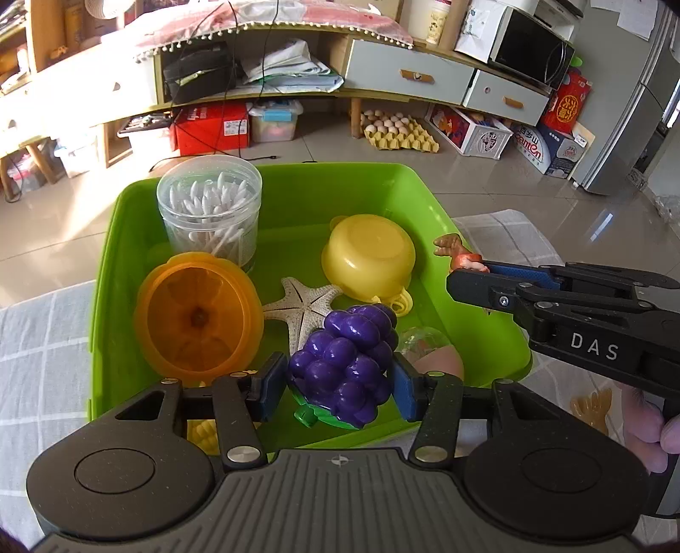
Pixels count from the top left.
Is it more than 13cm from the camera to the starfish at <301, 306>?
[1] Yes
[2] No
1
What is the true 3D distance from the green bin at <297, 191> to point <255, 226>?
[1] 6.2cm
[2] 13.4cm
1
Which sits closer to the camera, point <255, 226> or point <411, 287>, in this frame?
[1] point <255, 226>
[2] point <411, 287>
1
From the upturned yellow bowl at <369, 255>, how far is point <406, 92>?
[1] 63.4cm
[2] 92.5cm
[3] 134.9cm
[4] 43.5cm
2
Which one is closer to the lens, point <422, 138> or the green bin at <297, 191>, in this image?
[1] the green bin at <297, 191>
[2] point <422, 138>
1
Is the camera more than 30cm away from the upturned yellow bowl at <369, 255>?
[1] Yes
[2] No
2
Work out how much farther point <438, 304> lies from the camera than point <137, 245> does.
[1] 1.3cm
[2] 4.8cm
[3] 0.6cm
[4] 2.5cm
2
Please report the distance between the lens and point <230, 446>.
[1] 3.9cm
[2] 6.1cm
2
